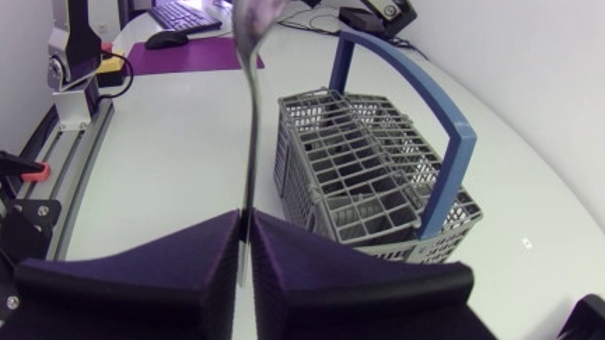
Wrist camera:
The camera sees the basket at pixel (x=376, y=171) at a depth of 27.7 cm.
Comparing point (x=0, y=94) and point (x=432, y=87), the more distant object is point (x=0, y=94).
Of point (x=240, y=322) and point (x=469, y=38), the more remote from the camera is point (x=469, y=38).
The actual distance between point (x=432, y=87) and the basket at pixel (x=376, y=171) is close to 9.4 cm.
Of point (x=79, y=200) and point (x=101, y=21), nearest the camera position is point (x=79, y=200).
The range from the camera to point (x=135, y=224) is 33.8 cm.
The straight-line distance between point (x=79, y=200) and point (x=135, y=224) is 9.0 cm.
The actual distance between point (x=469, y=38) and point (x=101, y=21) is close to 285.6 cm.
